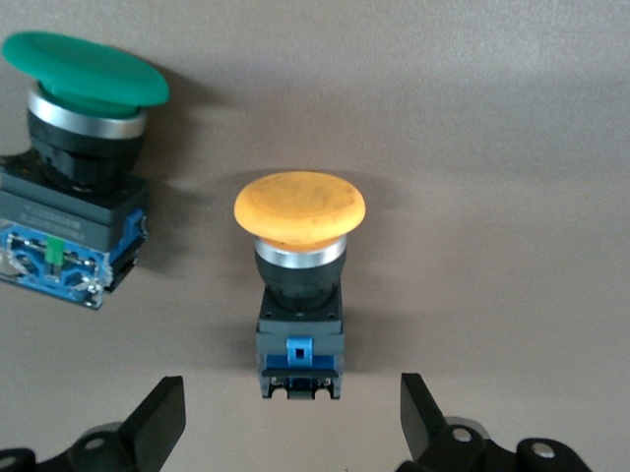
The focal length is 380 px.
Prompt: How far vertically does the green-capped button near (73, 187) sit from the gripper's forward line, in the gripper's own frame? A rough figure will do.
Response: up: 3 in

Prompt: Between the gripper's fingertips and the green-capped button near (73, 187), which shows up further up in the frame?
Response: the green-capped button near (73, 187)

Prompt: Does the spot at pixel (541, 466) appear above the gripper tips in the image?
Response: no

